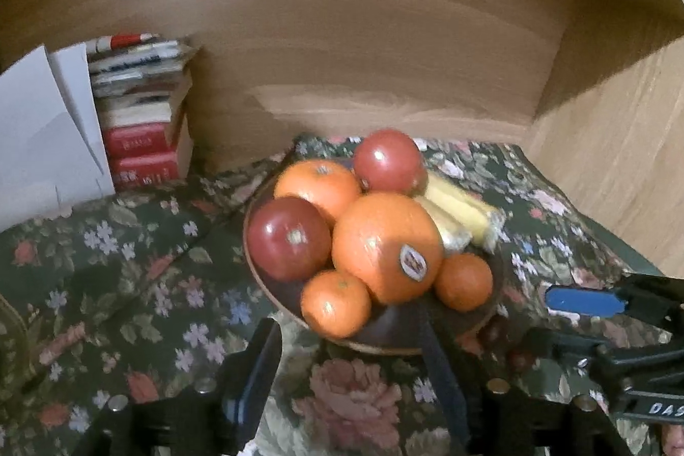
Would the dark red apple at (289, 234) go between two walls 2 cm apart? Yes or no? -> No.
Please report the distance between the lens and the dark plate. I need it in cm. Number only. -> 17.2
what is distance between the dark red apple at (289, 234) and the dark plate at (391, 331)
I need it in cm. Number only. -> 7.7
